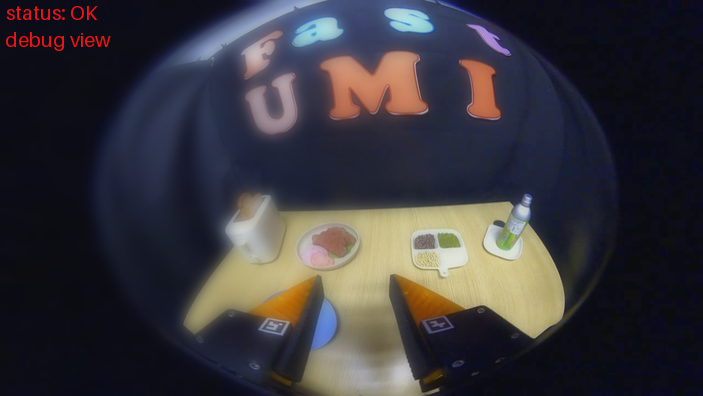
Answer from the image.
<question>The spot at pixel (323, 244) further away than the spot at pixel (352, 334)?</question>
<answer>yep</answer>
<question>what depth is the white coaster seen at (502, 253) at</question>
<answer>35.6 centimetres</answer>
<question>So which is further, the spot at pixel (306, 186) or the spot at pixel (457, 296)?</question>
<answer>the spot at pixel (306, 186)</answer>
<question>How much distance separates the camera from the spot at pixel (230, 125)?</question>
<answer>66.4 centimetres</answer>
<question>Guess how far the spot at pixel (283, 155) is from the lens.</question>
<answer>72.1 centimetres</answer>
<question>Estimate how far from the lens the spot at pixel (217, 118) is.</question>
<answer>63.9 centimetres</answer>
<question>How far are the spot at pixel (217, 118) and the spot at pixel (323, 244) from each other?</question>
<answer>95.3 centimetres</answer>
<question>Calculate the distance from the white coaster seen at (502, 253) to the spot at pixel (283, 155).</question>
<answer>90.6 centimetres</answer>
